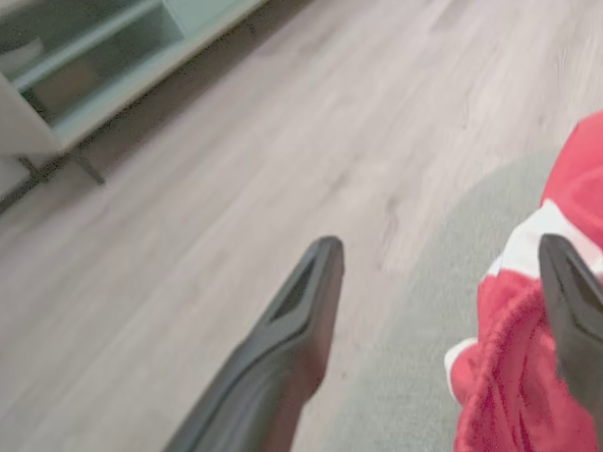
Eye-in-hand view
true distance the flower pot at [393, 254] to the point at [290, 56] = Not visible.
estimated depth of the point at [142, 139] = 1.78 m.
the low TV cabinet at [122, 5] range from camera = 1.78 m.
